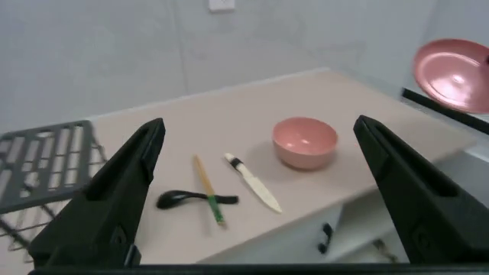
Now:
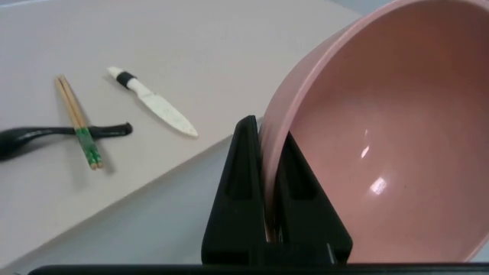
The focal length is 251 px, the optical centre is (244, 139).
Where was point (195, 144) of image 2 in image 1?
[280, 217]
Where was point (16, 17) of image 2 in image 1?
[169, 110]
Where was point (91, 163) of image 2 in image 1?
[218, 221]
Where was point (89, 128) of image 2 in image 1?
[215, 196]
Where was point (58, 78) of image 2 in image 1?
[195, 157]
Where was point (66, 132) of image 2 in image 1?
[201, 197]
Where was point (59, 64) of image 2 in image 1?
[194, 146]
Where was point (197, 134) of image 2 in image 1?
[281, 210]
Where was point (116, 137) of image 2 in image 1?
[228, 204]
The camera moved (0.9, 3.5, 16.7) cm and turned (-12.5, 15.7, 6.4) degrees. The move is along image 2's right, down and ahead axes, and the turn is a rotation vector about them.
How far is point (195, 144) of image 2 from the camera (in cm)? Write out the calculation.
Same point in image 1: (280, 217)
Lens distortion: small
Without the rotation = (280, 217) rotated by (12.5, -15.7, -6.4) degrees = (216, 159)
Disparity in x = 216 - 195 = 21 px
Pixels from centre = 216 - 244 = -28 px
Depth = (focal length * move right - pixels from centre * move ahead) / disparity = (251 * 0.9 - (-28) * 16.7) / 21 = (225.9 - (-467.6)) / 21 = 693.5 / 21 = 33.0 cm
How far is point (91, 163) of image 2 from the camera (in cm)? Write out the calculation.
Same point in image 1: (218, 221)
Lens distortion: small
Without the rotation = (218, 221) rotated by (12.5, -15.7, -6.4) degrees = (154, 173)
Disparity in x = 154 - 91 = 63 px
Pixels from centre = 154 - 244 = -90 px
Depth = (focal length * move right - pixels from centre * move ahead) / disparity = (251 * 0.9 - (-90) * 16.7) / 63 = (225.9 - (-1503)) / 63 = 1728.9 / 63 = 27.4 cm
